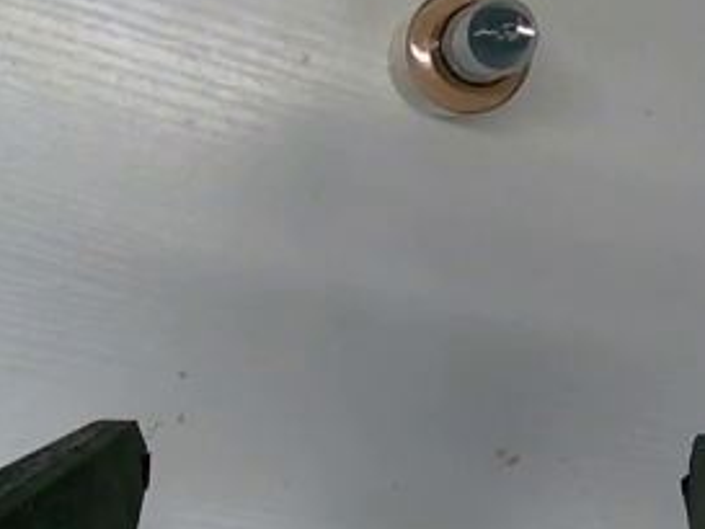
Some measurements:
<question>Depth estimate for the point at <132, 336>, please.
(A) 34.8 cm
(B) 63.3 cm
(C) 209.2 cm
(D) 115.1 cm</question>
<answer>A</answer>
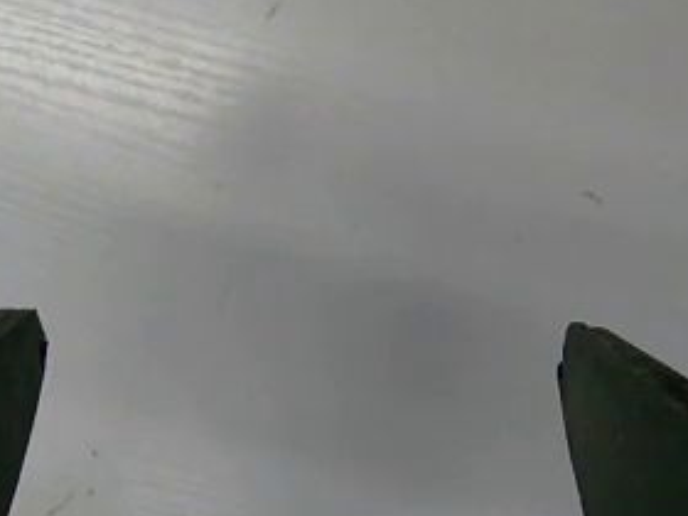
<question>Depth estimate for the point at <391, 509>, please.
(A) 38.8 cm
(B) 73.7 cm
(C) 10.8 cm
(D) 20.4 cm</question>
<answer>A</answer>
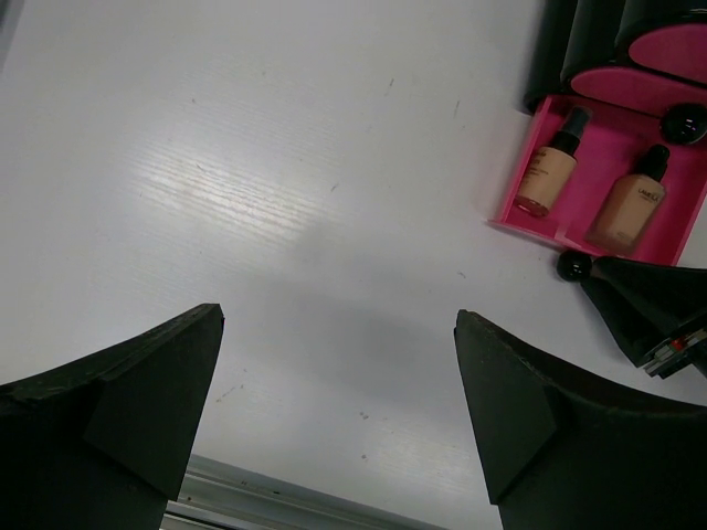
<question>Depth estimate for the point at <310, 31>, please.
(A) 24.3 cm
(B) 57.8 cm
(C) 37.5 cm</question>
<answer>C</answer>
